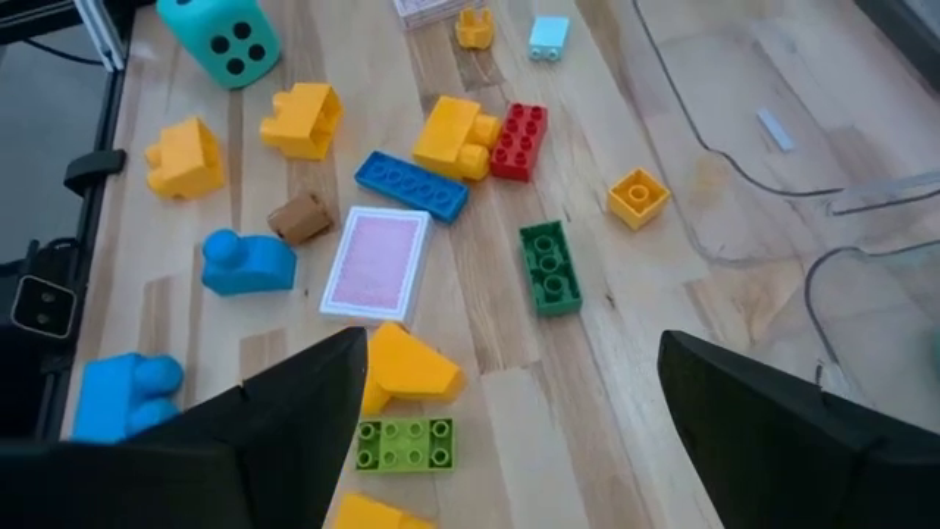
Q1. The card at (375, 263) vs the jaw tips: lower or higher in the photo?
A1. Higher.

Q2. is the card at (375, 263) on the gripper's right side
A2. No.

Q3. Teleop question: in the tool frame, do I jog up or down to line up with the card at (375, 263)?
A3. Down.

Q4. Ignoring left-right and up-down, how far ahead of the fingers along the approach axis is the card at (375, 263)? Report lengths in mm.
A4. 242 millimeters.

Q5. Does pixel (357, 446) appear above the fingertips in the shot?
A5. No.

